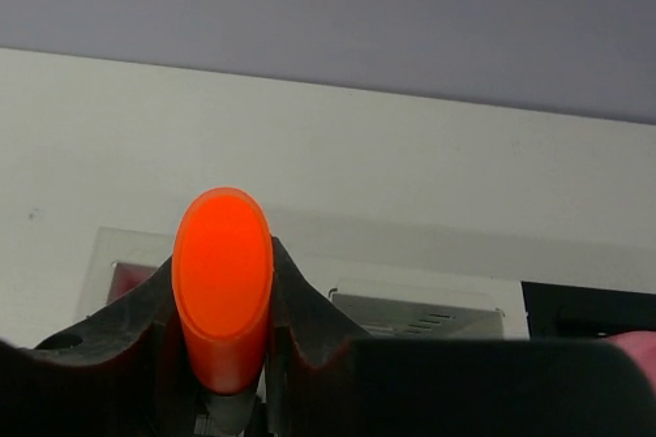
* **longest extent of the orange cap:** 4 centimetres
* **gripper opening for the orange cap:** 2 centimetres
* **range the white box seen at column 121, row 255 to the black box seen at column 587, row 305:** 20 centimetres
